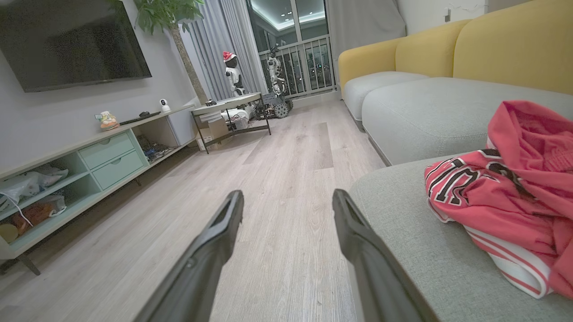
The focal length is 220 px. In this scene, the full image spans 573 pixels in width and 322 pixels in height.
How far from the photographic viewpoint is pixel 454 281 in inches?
9.80

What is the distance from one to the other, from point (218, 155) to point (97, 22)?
155.1 centimetres

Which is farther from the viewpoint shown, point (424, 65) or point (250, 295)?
point (424, 65)

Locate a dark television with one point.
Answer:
(71, 40)

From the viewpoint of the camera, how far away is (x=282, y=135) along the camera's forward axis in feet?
7.72

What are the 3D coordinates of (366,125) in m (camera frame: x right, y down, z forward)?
(0.558, -0.244, 1.556)

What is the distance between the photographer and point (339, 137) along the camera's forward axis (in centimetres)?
190.0

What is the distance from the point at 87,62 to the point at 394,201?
2.40 m

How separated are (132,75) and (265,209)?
6.616ft

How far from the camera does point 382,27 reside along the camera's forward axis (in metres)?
3.03

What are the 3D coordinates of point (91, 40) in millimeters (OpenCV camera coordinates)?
(-1627, -1008, 1805)

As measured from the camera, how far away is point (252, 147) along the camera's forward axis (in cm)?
223.1

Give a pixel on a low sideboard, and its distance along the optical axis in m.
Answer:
(107, 156), 1.518 m

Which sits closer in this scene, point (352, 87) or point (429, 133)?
point (429, 133)

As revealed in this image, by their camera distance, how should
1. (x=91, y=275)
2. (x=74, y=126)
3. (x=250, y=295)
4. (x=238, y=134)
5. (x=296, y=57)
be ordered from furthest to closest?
(x=296, y=57), (x=238, y=134), (x=74, y=126), (x=91, y=275), (x=250, y=295)

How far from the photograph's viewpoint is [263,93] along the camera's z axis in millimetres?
3778

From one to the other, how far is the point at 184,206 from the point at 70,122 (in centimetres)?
116.3

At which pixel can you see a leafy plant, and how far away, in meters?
[170, 13], 2.559 meters

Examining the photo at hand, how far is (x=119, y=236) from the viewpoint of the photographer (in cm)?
124.3

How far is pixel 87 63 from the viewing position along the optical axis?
5.716ft
